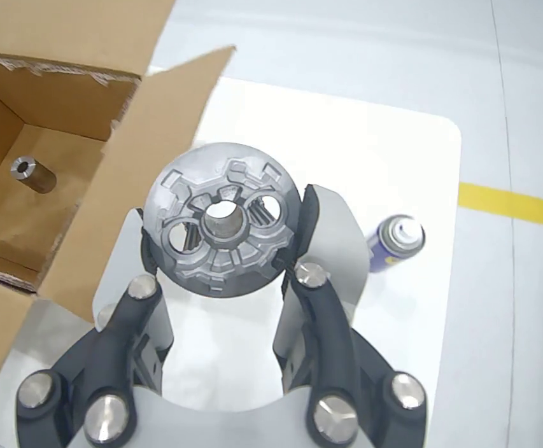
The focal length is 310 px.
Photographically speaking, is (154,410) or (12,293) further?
(12,293)

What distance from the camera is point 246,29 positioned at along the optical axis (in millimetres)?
1391

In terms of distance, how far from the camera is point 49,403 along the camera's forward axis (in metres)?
0.064

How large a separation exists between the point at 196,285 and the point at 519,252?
48.59 inches

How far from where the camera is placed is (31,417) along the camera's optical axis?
0.206ft

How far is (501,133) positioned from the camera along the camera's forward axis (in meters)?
1.198

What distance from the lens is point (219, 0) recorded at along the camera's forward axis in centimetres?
146.3

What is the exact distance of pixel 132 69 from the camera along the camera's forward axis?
0.968 feet

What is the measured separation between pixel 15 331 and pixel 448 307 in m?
1.056

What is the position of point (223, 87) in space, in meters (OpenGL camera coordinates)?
(-0.080, 0.216, -0.481)

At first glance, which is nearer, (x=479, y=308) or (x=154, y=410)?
(x=154, y=410)

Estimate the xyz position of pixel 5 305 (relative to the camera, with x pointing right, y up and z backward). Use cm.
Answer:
(-21.0, -6.8, -22.3)

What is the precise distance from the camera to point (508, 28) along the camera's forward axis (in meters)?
1.383

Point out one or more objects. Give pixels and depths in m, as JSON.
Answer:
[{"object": "metal disc", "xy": [221, 225], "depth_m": 0.105}]

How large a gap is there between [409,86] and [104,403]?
147.4 centimetres

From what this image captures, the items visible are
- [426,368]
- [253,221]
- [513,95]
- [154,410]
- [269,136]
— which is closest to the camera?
[154,410]

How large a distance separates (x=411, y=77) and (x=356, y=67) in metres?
0.230

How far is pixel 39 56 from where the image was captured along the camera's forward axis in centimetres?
29.8
